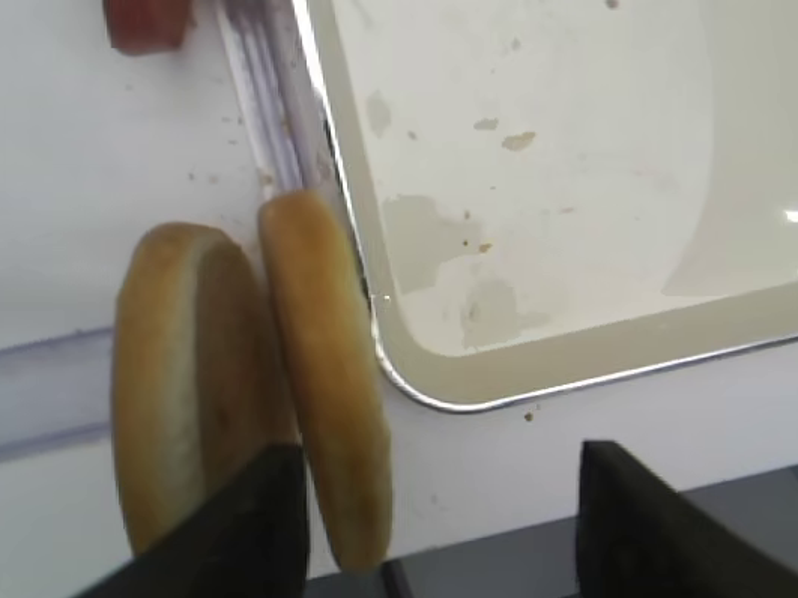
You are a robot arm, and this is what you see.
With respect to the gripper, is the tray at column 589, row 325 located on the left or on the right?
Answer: Right
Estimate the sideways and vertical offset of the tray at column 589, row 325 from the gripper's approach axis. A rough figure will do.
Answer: 0.05 m to the right, 0.02 m down
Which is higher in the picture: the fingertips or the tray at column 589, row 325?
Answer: The tray at column 589, row 325
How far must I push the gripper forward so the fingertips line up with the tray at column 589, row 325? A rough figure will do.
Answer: 0.13 m
